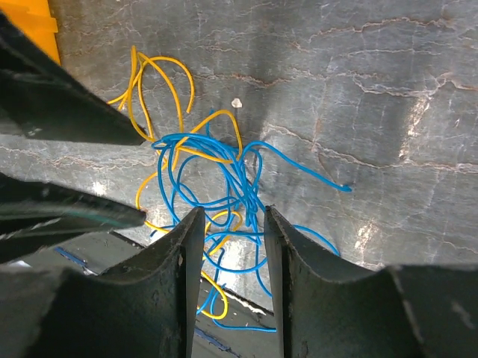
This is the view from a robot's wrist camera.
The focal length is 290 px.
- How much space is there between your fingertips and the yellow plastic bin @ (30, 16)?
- Something like 8.3 inches.
